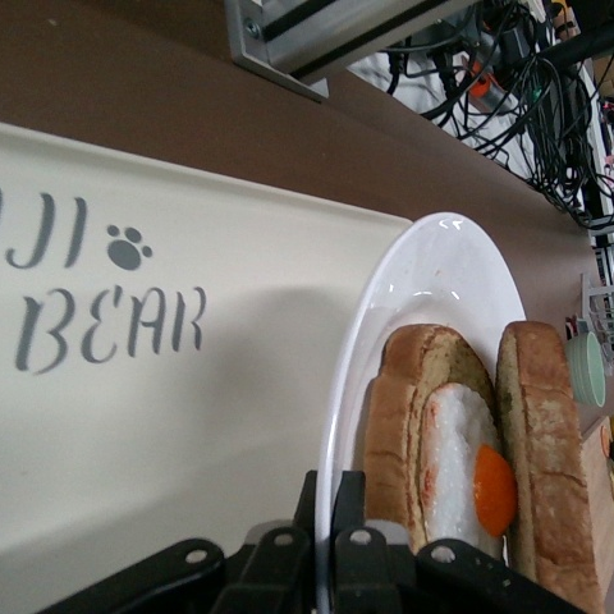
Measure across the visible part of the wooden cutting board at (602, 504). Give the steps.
True span: about 26.0 cm
Opposite edges: (594, 425), (610, 584)
Span in pixels = sqrt((610 - 594)^2 + (584 - 425)^2) = 160 px
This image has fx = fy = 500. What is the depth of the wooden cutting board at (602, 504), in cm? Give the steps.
Depth = focal length * true span / span in pixels = 500 * 26.0 / 160 = 81.2 cm
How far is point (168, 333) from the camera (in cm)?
22.1
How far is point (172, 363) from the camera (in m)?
0.220
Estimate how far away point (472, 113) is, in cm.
62.4
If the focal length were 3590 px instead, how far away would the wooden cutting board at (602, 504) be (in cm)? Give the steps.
Depth = focal length * true span / span in pixels = 3590 * 26.0 / 160 = 583.4 cm
